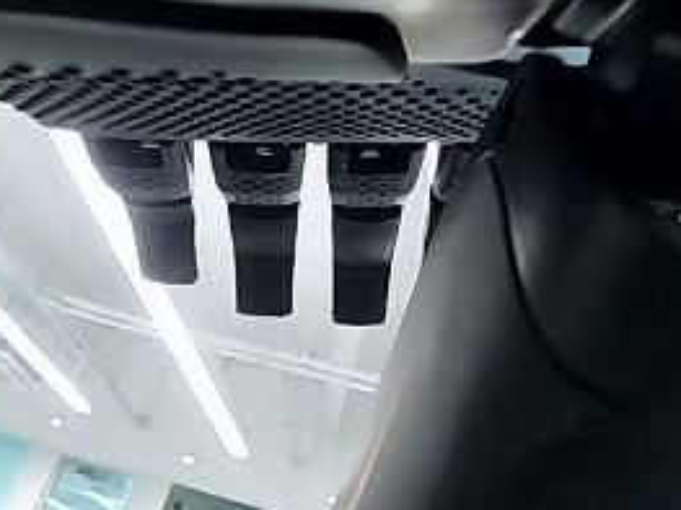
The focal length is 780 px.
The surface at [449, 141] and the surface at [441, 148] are 11 millimetres apart.
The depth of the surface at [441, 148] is 110 millimetres.
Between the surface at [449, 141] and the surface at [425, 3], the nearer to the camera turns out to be the surface at [425, 3].
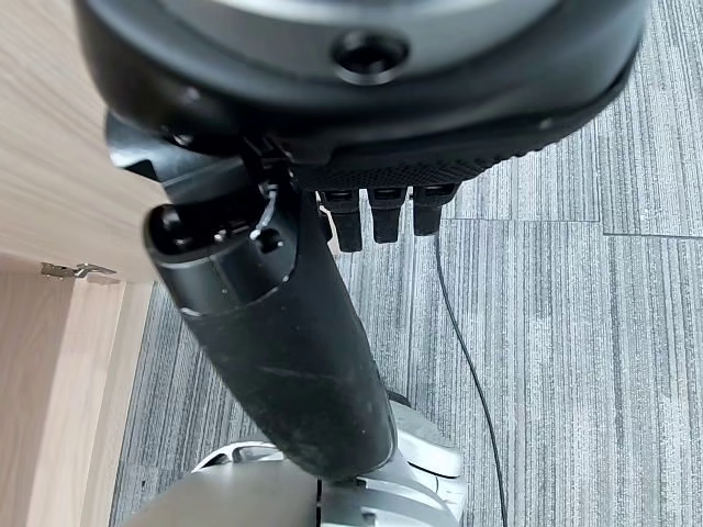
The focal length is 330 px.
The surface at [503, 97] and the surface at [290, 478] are 159 millimetres apart.
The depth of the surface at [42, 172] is 184 millimetres.
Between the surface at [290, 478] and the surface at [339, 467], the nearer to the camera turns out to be the surface at [339, 467].
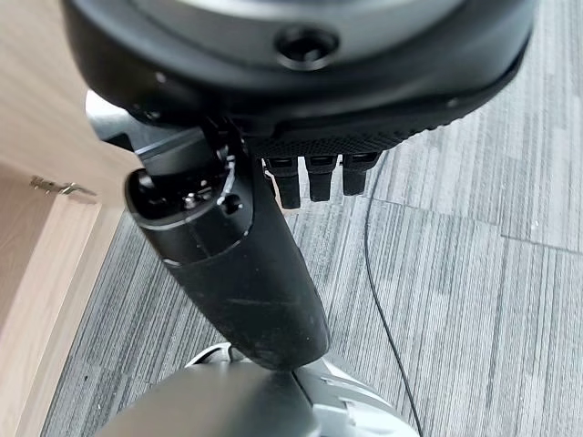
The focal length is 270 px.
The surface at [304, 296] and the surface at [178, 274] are 47 millimetres apart.
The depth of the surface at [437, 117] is 59 millimetres.
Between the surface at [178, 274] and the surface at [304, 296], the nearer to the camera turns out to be the surface at [178, 274].
